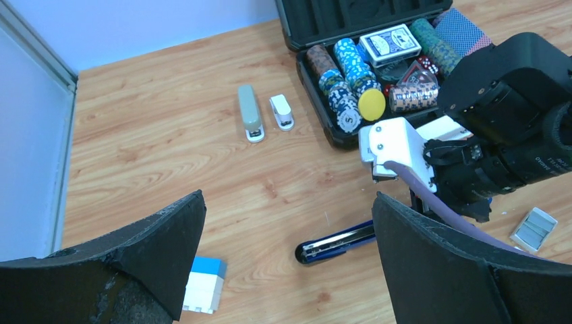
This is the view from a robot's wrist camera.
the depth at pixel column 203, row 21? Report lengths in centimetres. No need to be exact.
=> roughly 64 cm
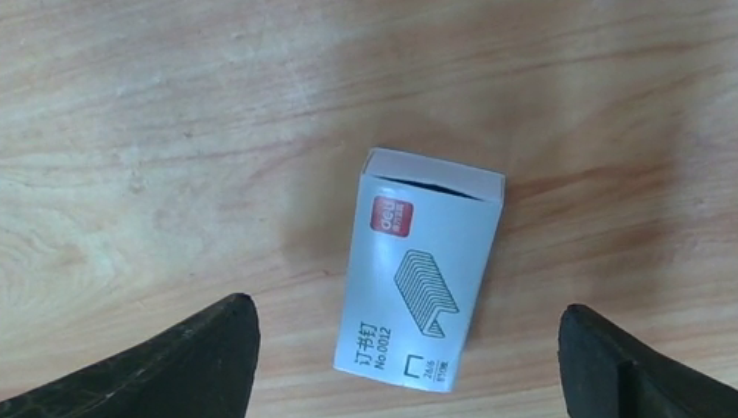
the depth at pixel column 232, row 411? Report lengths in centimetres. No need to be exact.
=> roughly 13 cm
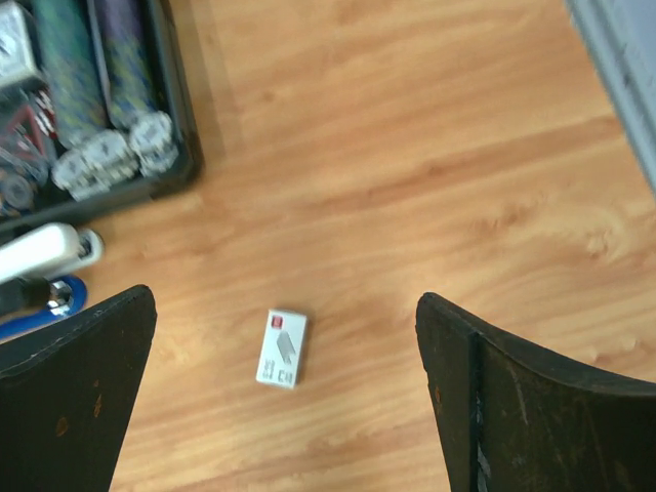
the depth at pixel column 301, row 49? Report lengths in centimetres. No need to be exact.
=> roughly 39 cm
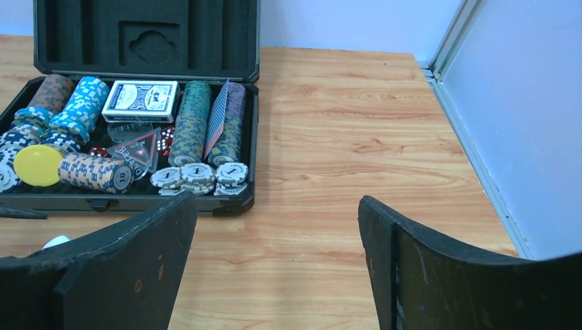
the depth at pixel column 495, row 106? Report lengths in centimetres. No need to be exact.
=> roughly 49 cm
